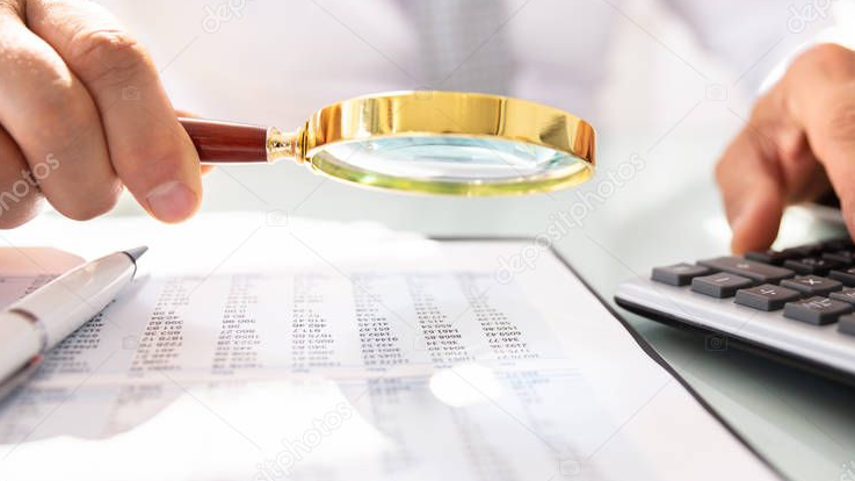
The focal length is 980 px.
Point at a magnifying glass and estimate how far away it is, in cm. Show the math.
Pixel: (421, 142)
Edges: (186, 131), (592, 149)
Span in pixels = √((592 − 186)² + (149 − 131)²) = 406 px
True span ≈ 11.9 cm
Depth = focal length × true span / span in pixels = 980 × 11.9 / 406 = 28.7 cm
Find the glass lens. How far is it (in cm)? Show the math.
Pixel: (450, 165)
Edges: (311, 158), (588, 170)
Span in pixels = √((588 − 311)² + (170 − 158)²) = 277 px
True span ≈ 8.5 cm
Depth = focal length × true span / span in pixels = 980 × 8.5 / 277 = 30.1 cm
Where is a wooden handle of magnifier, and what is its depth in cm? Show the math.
Pixel: (226, 141)
Edges: (178, 120), (267, 149)
Span in pixels = √((267 − 178)² + (149 − 120)²) = 94 px
True span ≈ 2.8 cm
Depth = focal length × true span / span in pixels = 980 × 2.8 / 94 = 29.2 cm
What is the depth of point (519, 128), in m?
0.267
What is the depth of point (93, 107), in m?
0.291
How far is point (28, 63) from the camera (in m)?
0.283
